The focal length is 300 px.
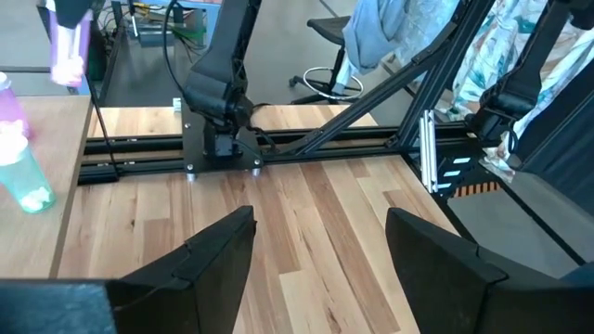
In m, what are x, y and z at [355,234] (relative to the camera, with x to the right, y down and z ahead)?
(0.088, 0.100, 0.463)

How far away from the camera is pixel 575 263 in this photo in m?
1.670

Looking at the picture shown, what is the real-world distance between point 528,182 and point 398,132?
2127 mm

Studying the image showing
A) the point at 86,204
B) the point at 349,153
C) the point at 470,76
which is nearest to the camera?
the point at 86,204

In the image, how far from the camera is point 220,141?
47.6cm

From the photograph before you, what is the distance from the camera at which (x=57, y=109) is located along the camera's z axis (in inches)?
12.87

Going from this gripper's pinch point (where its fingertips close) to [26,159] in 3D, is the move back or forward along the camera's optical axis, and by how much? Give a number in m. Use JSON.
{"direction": "forward", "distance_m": 0.102}

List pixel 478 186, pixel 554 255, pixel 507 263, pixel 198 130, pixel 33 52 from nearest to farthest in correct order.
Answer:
pixel 507 263
pixel 198 130
pixel 554 255
pixel 478 186
pixel 33 52

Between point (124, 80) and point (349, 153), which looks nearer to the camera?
point (349, 153)

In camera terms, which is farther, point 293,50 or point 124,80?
point 293,50

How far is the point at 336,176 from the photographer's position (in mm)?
549

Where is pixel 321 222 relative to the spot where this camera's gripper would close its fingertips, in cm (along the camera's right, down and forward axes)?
(2.5, 6.3, 35.9)

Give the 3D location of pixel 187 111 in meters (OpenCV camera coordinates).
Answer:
(-0.210, -0.109, 0.564)

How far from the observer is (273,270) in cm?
39.8

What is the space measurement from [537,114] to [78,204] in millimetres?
2667

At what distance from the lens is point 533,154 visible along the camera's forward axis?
2.160 metres

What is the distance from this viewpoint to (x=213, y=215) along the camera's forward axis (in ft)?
1.454

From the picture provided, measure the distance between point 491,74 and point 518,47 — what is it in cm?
27.0

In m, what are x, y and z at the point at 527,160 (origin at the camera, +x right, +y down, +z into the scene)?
(1.693, -0.063, 2.202)

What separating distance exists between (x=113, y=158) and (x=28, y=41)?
103.14 inches

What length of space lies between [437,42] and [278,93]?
172.1 centimetres

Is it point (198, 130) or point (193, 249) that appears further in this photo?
point (198, 130)

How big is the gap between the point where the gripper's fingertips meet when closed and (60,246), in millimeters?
231

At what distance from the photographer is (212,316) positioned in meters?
0.066

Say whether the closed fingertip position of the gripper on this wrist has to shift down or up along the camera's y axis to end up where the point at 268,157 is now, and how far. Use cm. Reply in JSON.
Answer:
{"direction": "up", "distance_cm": 4.1}

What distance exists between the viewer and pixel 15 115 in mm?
279

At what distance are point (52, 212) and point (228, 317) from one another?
0.802 ft
